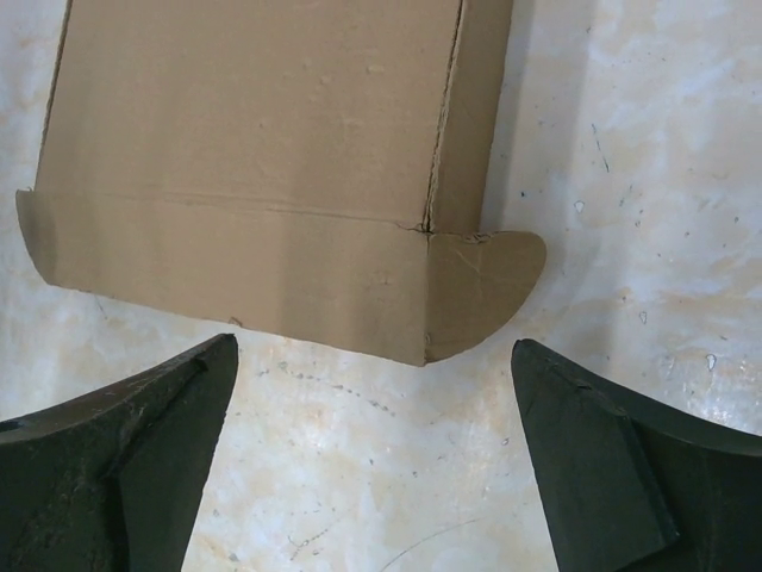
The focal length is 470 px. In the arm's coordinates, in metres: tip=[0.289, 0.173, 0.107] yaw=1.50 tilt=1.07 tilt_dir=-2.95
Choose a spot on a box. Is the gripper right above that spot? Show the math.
Box: at (260, 166)
Going straight down, the gripper lands at: (418, 353)
Gap right in the picture ~ -0.069 m
Gap up in the picture ~ 0.084 m
Picture right, in the arm's axes = (cos(yaw), sin(yaw)) = (cos(1.50), sin(1.50)) = (0.071, 0.997)
Picture up, in the arm's axes = (-sin(yaw), cos(yaw)) = (-0.997, 0.071)
Move = gap right * picture right + gap up * picture up = -0.069 * (0.071, 0.997) + 0.084 * (-0.997, 0.071) = (-0.089, -0.063) m
Target = tip + move = (0.289, 0.173) + (-0.089, -0.063) = (0.200, 0.110) m
Length of the move = sqrt((-0.089)**2 + (-0.063)**2) = 0.109 m
Lined up (within 0.02 m)? 0.109 >= 0.02, so no
